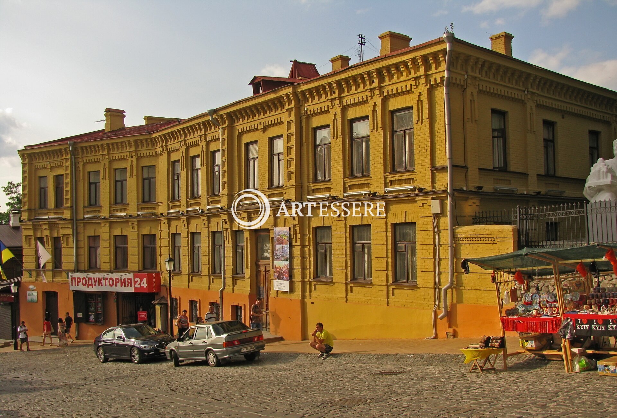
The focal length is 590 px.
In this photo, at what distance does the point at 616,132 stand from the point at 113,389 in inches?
819

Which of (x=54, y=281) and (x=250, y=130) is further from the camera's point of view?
(x=54, y=281)

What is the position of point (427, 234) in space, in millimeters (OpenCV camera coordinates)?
(3652, 791, 18297)

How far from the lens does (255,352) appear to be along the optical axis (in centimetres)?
1839

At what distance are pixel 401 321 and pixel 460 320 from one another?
2.25 metres

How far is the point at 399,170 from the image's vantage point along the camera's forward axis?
19.4 m

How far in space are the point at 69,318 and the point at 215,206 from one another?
11543 mm

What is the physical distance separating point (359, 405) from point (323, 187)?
38.5 ft

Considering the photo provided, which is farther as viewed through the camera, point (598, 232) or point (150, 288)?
point (150, 288)

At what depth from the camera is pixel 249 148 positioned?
84.5 feet

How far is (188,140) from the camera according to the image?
29297mm

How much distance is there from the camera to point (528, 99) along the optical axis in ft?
65.7

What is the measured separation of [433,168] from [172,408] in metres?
10.3

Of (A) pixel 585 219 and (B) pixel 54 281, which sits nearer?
(A) pixel 585 219

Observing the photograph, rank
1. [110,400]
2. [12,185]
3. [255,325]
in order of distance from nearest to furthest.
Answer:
1. [110,400]
2. [255,325]
3. [12,185]

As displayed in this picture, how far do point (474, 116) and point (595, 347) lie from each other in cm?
845

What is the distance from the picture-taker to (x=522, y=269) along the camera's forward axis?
14656 mm

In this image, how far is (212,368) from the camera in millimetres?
17969

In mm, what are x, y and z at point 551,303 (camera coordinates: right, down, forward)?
(5267, 2057, 12906)

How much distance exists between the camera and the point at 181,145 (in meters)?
29.8

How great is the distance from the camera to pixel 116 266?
3281 cm

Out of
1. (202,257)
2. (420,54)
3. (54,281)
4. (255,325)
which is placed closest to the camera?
(420,54)

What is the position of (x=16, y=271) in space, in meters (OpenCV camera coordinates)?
(-20.95, 4.45, 42.69)
